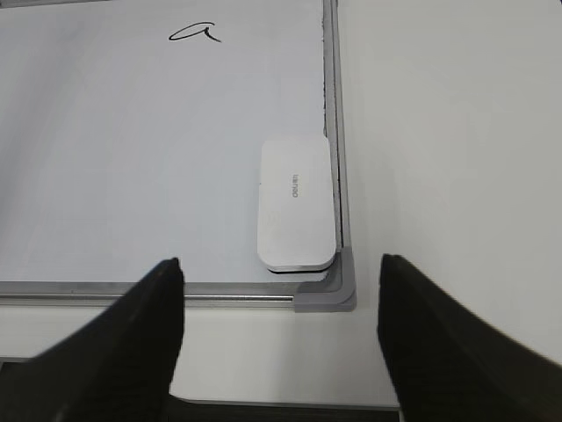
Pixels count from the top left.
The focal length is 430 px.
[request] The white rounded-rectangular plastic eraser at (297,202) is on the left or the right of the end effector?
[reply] Right.
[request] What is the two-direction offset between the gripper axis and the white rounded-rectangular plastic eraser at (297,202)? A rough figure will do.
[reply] 0.02 m to the right, then 0.08 m down.
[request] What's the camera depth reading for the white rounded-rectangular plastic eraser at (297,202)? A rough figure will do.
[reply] ~0.36 m.
